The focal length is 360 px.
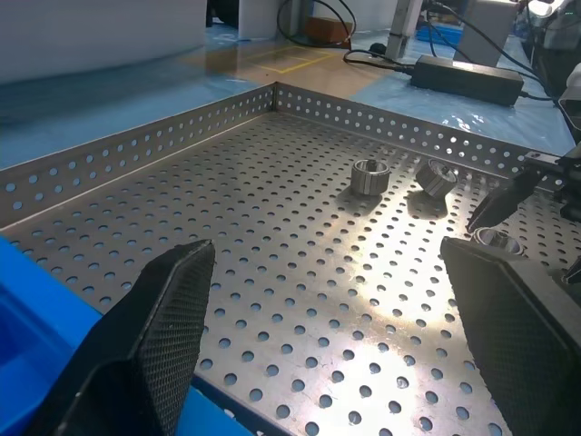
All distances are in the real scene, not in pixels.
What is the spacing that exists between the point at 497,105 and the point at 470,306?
2.358 feet

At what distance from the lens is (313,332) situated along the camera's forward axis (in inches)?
7.79

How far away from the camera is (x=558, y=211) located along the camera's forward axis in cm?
34.6

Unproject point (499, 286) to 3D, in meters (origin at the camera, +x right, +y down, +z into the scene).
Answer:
(0.045, 0.014, 0.076)

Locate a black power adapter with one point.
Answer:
(464, 78)

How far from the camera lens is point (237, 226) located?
0.274 meters

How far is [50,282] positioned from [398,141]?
0.399 metres

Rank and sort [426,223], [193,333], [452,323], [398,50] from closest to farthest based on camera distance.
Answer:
1. [193,333]
2. [452,323]
3. [426,223]
4. [398,50]

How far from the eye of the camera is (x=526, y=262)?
0.076 meters

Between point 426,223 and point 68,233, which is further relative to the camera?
point 426,223

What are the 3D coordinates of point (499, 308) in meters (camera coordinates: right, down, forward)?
(0.045, 0.019, 0.075)

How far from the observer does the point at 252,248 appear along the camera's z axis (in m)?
0.255

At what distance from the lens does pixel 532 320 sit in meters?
0.066

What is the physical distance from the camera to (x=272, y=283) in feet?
0.744

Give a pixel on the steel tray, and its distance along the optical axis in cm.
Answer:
[272, 226], 27.8 cm

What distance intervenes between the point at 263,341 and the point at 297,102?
37.7 cm

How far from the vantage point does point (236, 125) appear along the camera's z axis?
44.2 cm

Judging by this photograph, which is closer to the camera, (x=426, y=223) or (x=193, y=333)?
(x=193, y=333)

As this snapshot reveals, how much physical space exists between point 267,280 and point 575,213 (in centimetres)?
24.1
